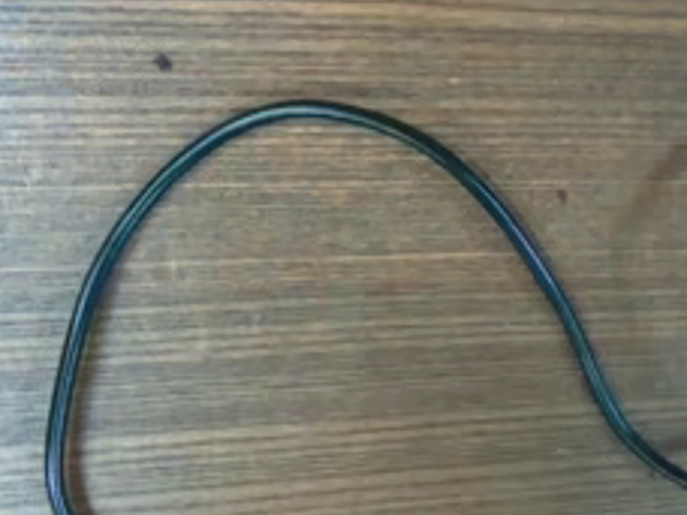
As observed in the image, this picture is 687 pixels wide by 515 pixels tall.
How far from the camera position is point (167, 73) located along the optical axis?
0.195 meters

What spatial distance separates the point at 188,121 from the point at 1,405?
65 mm

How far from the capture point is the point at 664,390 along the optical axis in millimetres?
206

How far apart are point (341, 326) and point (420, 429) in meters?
0.027

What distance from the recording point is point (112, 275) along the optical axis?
0.200 meters

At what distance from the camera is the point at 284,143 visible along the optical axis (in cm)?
19.7

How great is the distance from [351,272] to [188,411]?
0.042 m

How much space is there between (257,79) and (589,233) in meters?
0.072

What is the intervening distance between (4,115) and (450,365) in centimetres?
9.6

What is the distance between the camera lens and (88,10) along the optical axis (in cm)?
19.3

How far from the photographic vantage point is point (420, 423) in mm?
206

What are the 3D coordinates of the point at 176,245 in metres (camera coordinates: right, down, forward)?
(-0.031, -0.002, 0.199)

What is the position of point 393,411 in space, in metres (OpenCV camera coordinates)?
(0.011, 0.032, 0.205)

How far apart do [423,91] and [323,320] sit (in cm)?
5.0

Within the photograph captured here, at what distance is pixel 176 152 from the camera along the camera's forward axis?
197 millimetres

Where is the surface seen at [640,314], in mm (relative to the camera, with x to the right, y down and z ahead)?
(64, 12, 203)

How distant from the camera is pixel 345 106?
195 millimetres

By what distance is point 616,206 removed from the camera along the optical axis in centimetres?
19.9
